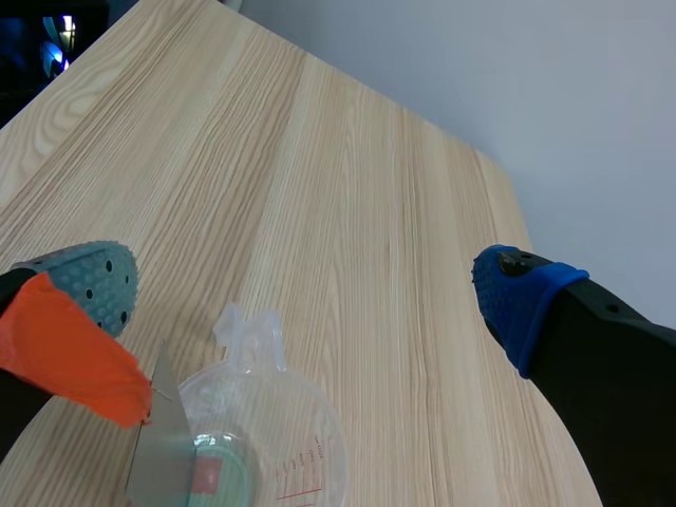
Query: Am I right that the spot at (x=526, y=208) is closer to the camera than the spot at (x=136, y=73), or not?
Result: No
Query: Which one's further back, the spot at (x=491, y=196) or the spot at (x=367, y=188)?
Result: spot at (x=491, y=196)
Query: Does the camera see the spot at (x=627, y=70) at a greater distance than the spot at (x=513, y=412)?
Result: Yes
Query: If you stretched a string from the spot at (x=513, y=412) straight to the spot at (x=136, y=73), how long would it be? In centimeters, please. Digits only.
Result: 50.5
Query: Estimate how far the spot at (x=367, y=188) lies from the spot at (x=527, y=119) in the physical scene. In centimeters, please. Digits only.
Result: 36.5
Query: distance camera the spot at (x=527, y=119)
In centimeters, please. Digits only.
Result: 68.3
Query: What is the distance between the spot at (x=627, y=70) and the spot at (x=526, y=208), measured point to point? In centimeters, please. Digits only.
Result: 25.5
